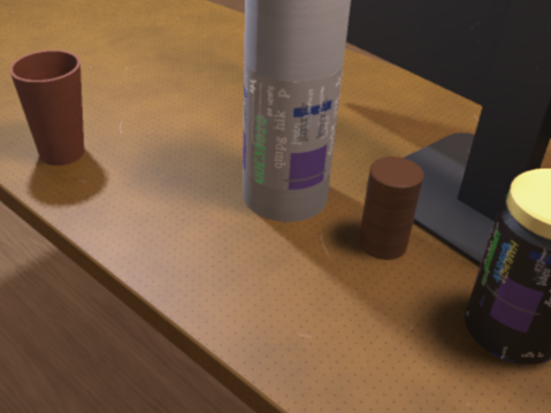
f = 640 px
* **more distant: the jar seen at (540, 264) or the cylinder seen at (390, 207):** the cylinder
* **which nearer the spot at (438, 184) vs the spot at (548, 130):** the spot at (548, 130)
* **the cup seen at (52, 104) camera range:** 0.643 meters
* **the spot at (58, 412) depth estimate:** 1.410 meters
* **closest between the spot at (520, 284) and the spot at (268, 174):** the spot at (520, 284)
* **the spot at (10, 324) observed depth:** 1.591 meters
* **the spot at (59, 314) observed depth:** 1.628 meters
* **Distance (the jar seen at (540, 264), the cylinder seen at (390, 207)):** 0.141 meters
